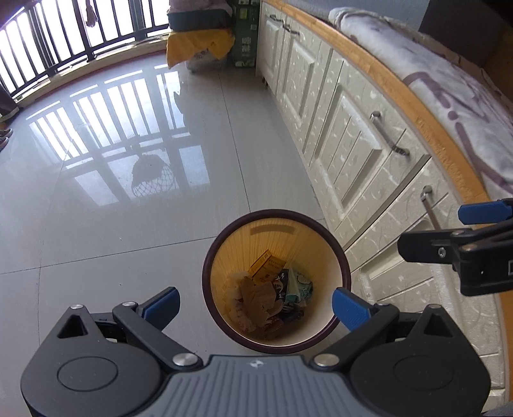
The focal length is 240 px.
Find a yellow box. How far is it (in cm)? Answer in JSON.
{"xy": [267, 263], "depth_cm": 54.8}
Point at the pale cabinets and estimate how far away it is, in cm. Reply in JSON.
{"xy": [346, 128], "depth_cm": 46.2}
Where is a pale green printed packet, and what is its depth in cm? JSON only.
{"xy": [299, 285], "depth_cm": 51.2}
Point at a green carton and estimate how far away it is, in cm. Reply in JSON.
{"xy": [245, 35], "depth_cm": 91.9}
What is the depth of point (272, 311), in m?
0.511
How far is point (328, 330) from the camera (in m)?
0.339
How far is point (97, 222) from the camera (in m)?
0.687
